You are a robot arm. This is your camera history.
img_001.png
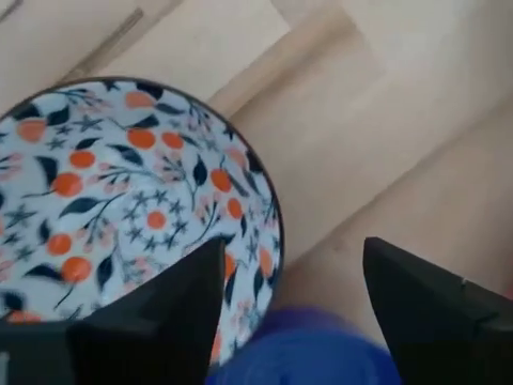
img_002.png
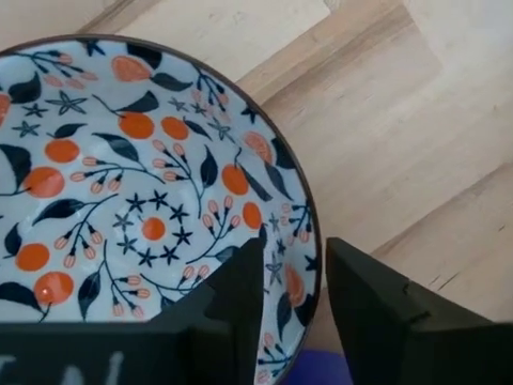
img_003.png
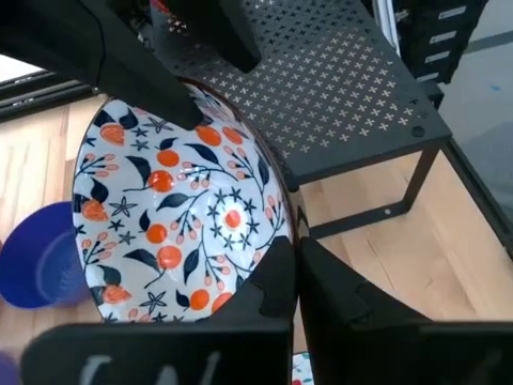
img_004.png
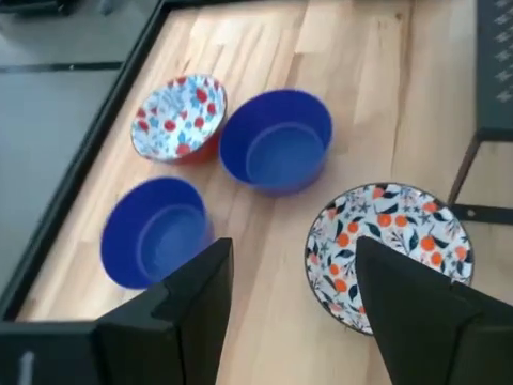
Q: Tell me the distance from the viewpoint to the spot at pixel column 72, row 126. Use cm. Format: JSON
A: {"result_cm": 196.7}
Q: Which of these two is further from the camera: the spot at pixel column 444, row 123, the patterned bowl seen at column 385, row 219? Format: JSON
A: {"result": "spot at pixel column 444, row 123"}
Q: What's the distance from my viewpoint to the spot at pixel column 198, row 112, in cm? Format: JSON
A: {"result_cm": 44.1}
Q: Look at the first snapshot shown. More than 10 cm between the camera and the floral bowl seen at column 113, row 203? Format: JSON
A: {"result": true}
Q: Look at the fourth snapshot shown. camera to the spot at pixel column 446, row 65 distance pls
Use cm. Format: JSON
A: {"result_cm": 37.9}
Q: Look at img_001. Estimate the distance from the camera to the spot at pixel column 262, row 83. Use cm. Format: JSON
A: {"result_cm": 17.2}
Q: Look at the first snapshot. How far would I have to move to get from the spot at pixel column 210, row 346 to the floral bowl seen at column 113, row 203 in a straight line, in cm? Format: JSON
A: {"result_cm": 10.2}
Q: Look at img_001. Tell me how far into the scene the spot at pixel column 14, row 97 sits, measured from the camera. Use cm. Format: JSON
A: {"result_cm": 17.2}
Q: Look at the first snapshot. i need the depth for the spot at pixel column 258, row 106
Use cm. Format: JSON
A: {"result_cm": 17.3}
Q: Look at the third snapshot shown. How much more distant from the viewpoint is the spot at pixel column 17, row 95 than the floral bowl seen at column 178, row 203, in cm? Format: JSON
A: {"result_cm": 39.4}
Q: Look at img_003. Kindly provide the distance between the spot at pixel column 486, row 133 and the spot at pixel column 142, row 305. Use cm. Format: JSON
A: {"result_cm": 67.0}
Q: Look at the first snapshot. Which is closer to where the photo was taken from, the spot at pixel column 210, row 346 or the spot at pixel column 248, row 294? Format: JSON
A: {"result": "spot at pixel column 210, row 346"}
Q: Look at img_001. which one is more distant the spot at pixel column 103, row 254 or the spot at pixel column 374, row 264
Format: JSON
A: {"result": "spot at pixel column 103, row 254"}
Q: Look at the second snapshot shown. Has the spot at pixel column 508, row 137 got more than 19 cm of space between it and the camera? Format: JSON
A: {"result": false}
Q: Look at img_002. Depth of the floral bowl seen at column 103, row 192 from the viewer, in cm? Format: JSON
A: {"result_cm": 13.0}
